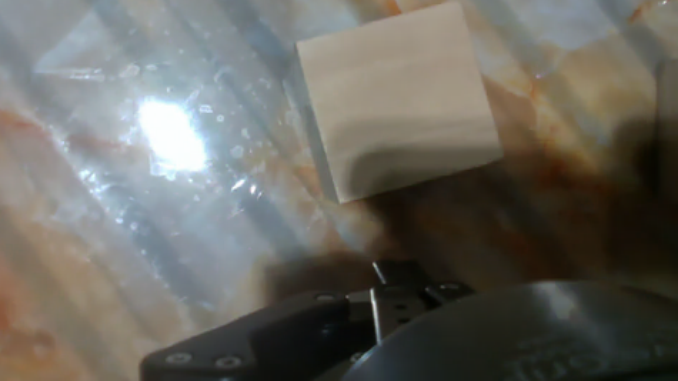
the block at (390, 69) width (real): 60 mm
